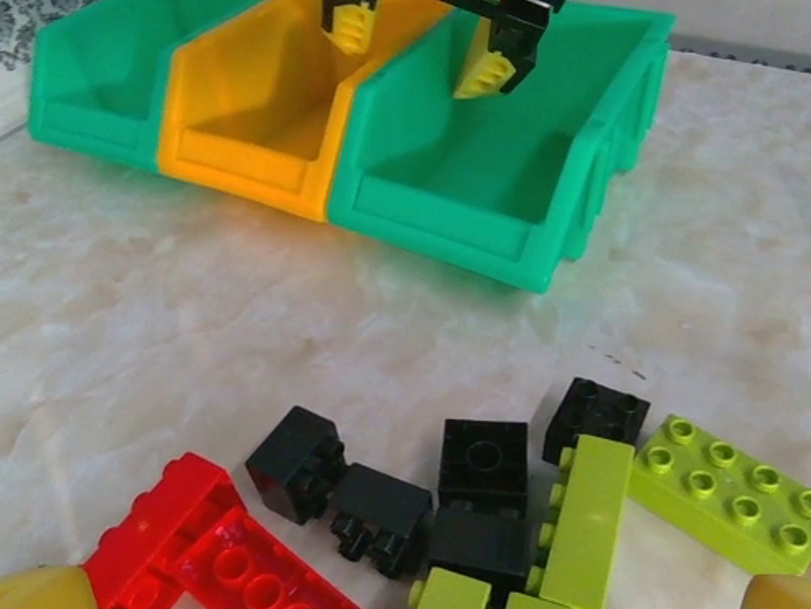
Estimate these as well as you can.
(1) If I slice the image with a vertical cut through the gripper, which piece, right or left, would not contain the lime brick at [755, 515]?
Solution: Left.
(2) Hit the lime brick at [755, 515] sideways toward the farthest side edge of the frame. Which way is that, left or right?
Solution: Left.
